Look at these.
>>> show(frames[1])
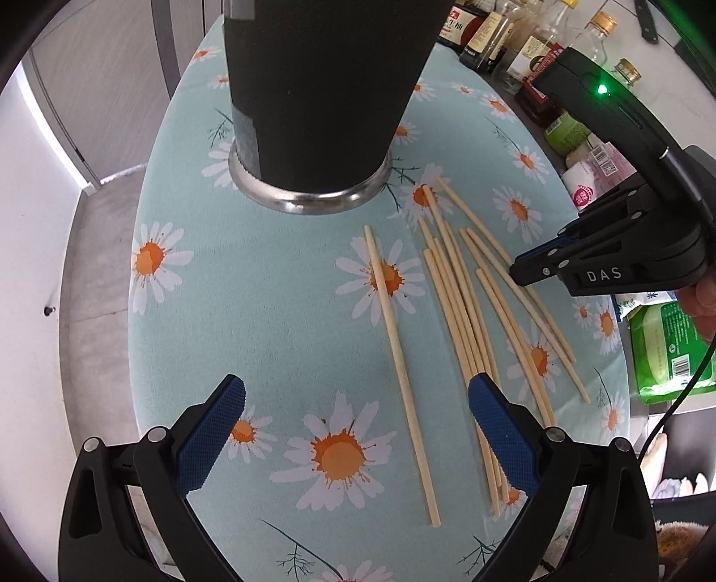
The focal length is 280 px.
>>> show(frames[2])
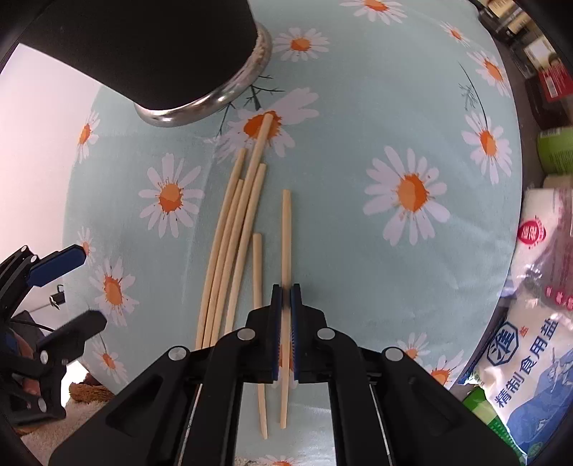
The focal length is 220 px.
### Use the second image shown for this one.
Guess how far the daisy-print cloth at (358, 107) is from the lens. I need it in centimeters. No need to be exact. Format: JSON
{"value_cm": 12}

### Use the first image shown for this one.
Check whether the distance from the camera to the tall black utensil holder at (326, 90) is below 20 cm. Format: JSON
{"value": true}

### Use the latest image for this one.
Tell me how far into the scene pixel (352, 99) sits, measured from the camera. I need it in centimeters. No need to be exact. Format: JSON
{"value_cm": 11}

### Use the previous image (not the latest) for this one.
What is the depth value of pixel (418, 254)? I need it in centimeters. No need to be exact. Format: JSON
{"value_cm": 17}

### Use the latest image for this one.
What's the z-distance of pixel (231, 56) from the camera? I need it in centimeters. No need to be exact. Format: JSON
{"value_cm": 9}

